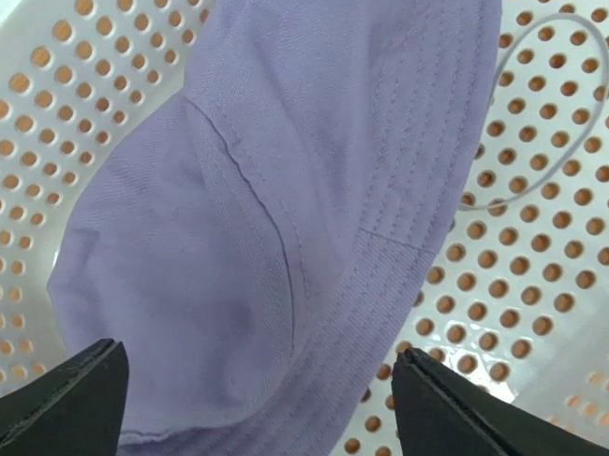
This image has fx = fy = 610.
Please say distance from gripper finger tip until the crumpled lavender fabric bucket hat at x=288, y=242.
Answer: about 4.4 cm
